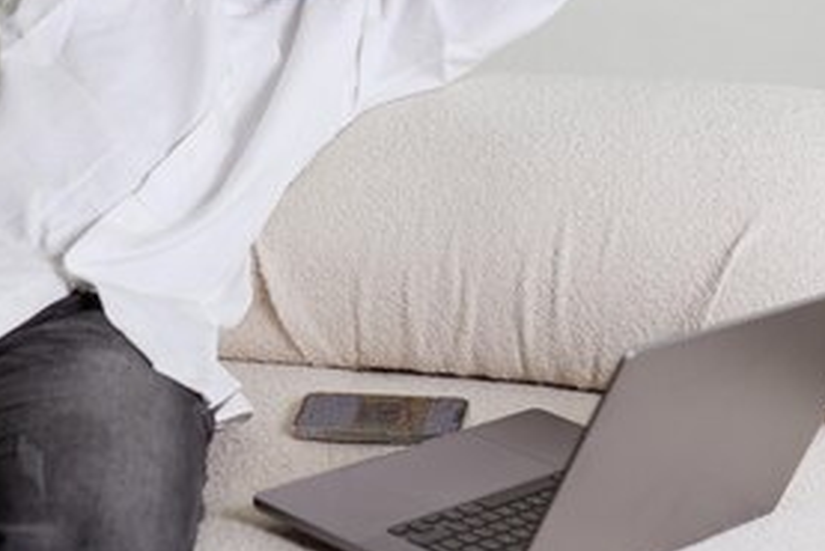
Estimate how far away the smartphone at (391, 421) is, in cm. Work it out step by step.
Edge pixels: (293, 416), (464, 422)
True size parallel to the image plane ≈ 15.0 cm
Size in pixels = sqrt((464 - 293)^2 + (422 - 416)^2) = 171 px
Focal length ≈ 2450 px
Distance from the camera = focal length * true size / size in pixels = 2450 * 15.0 / 171 = 214.9 cm
